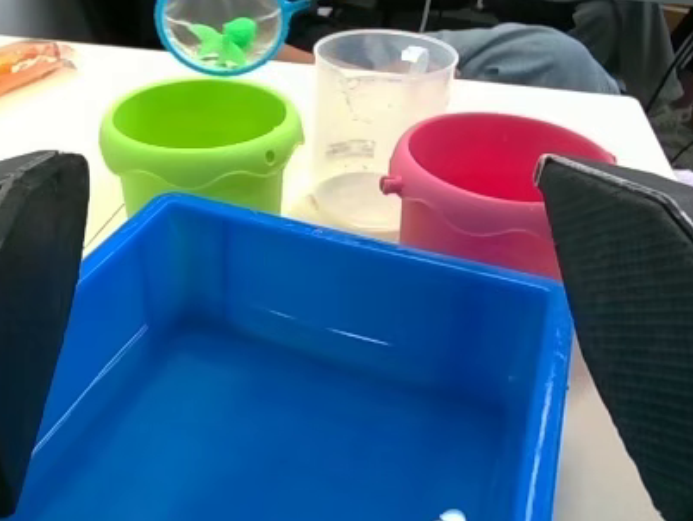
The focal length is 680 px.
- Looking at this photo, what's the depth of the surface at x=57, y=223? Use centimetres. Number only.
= 8.0
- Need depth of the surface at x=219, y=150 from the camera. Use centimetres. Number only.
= 33.9
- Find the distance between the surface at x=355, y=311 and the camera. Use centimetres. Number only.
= 32.2
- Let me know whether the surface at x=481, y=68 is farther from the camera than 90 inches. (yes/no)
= no
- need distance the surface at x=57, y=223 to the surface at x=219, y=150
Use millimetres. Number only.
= 266
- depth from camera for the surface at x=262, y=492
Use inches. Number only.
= 10.9
